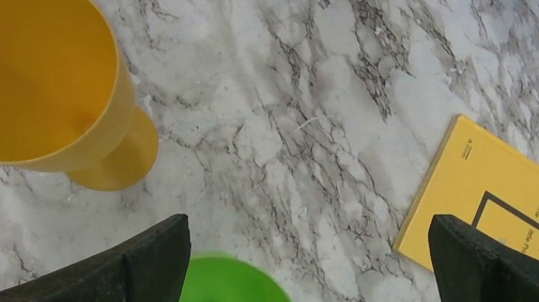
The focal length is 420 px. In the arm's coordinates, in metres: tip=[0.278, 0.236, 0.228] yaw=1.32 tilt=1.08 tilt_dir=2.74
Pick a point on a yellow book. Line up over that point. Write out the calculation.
Yellow book: at (480, 181)
Spot straight below the gripper: (247, 237)
Offset right in the image ≈ 0.216 m
Offset up in the image ≈ 0.052 m
Image right, in the arm's axes = (cos(yaw), sin(yaw)) = (cos(1.32), sin(1.32)) = (0.248, 0.969)
Image up, in the arm's axes = (-sin(yaw), cos(yaw)) = (-0.969, 0.248)
Move = offset right × image right + offset up × image up = 0.216 × (0.248, 0.969) + 0.052 × (-0.969, 0.248) = (0.003, 0.222) m
New position = tip + move = (0.278, 0.236) + (0.003, 0.222) = (0.281, 0.458) m
Distance to move = √(0.003² + 0.222²) = 0.222 m
Already lined up (within 0.02 m)? 0.222 ≥ 0.02, so no
